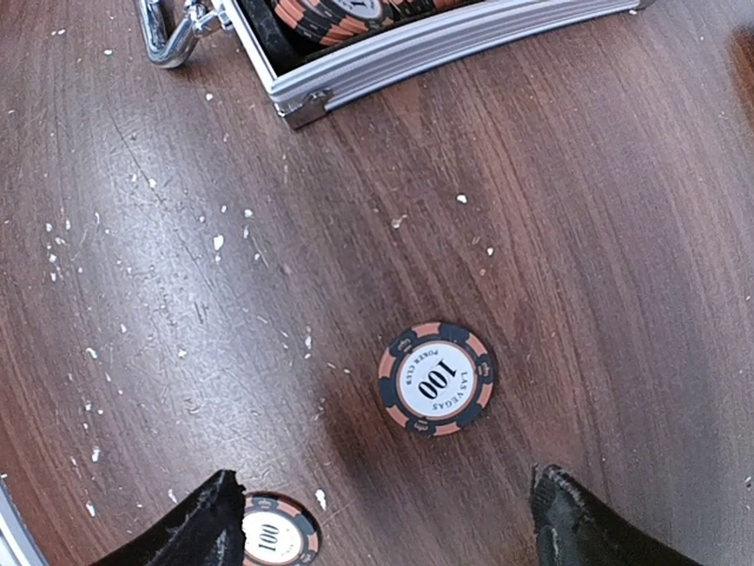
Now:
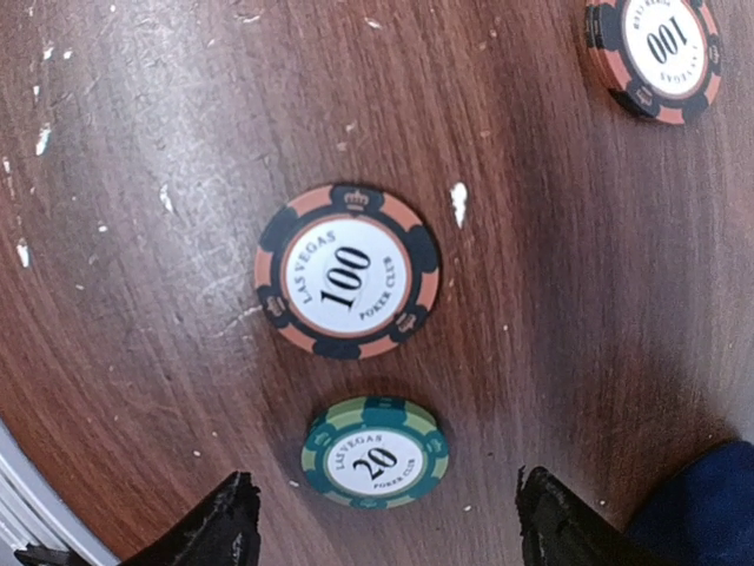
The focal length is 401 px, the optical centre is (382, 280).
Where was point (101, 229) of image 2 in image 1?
[139, 505]
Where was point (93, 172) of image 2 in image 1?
[129, 477]
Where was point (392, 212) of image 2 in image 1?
[284, 508]
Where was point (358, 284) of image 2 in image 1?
[276, 540]
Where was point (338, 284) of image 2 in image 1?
[266, 540]
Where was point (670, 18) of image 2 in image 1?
[439, 362]
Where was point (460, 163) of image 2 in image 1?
[316, 480]
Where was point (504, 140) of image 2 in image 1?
[338, 466]
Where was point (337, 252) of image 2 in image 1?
[262, 526]
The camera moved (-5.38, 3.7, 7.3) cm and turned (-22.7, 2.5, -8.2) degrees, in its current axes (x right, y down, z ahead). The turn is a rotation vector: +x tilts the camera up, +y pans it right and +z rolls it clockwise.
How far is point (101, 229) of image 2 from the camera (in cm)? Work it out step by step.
In image 1: (139, 505)
Lens distortion: too large to triangulate
Estimated depth ≈ 8.0 cm
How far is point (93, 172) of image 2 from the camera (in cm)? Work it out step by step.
In image 1: (129, 477)
Lens distortion: too large to triangulate
Estimated depth ≈ 7.5 cm
